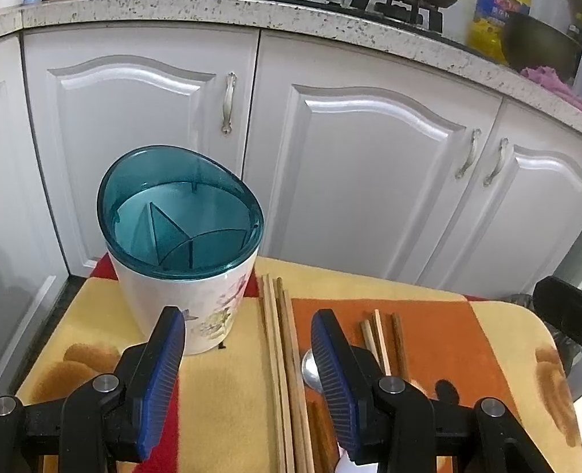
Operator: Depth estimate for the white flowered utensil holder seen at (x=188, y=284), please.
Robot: Around 21.2 centimeters.
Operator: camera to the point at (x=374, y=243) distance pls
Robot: Around 74.1 centimeters.
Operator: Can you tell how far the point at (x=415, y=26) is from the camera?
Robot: Around 61.6 centimeters.
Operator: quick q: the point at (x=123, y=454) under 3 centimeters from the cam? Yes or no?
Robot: No.
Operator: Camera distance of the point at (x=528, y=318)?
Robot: Around 40.4 centimeters.
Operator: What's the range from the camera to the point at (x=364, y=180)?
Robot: Around 64.3 centimeters.
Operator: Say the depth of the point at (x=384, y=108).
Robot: Around 55.3 centimeters.
